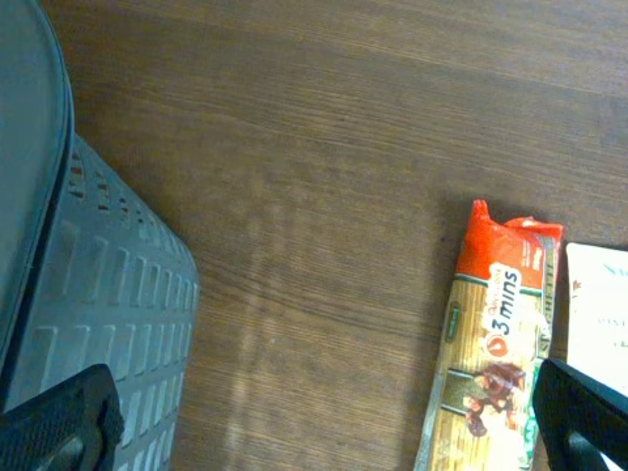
Depth-wise, of the spot at x=3, y=130 and the spot at x=578, y=67, the nearer is the spot at x=3, y=130.
The scene depth at the spot at x=365, y=424 is 35.2 cm.
Between the spot at x=482, y=398 and the spot at x=352, y=349, the object deeper in the scene is the spot at x=352, y=349.
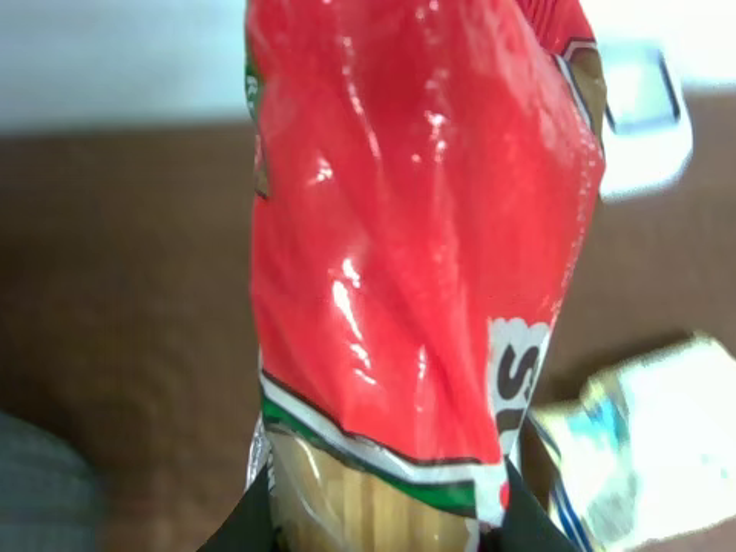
Depth-wise, of the spot at x=181, y=523 and the spot at x=344, y=428, the nearer is the spot at x=344, y=428.
The scene depth at the spot at x=620, y=36 is 49.8 cm.
Between the spot at x=371, y=315 and the spot at x=729, y=152, the object deeper in the scene is the spot at x=729, y=152.
